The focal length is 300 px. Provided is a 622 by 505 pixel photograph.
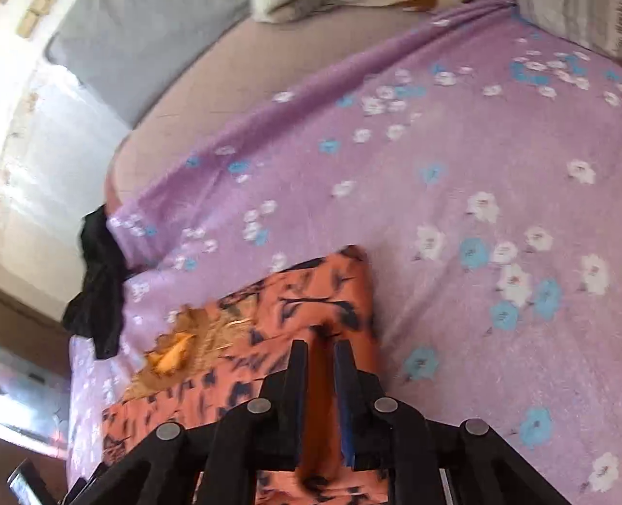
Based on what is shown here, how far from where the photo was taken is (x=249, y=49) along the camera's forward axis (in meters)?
0.361

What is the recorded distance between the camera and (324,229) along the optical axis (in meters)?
0.288

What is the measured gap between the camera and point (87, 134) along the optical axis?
1318mm

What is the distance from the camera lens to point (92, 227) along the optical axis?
550mm

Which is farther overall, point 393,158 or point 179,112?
point 179,112

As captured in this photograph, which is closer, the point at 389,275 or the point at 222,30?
the point at 389,275

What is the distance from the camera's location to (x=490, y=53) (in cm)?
26.3

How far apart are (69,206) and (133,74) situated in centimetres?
126.3

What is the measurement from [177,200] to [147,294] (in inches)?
6.85

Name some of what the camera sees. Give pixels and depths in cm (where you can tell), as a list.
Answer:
- purple sheet (503,170): 19.3 cm
- striped pillow (600,16)

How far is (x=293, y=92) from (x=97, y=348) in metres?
0.620

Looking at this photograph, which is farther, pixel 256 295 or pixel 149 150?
pixel 149 150

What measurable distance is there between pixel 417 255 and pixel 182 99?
436 millimetres

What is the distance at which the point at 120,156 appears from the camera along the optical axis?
1.615 feet

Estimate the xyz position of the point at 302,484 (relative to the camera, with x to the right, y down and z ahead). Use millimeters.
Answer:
(-6, 136, 136)

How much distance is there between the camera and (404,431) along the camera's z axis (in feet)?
0.205

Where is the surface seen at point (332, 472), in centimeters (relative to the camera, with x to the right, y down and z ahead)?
(1.2, 12.6, 13.7)

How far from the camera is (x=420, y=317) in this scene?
0.614 ft
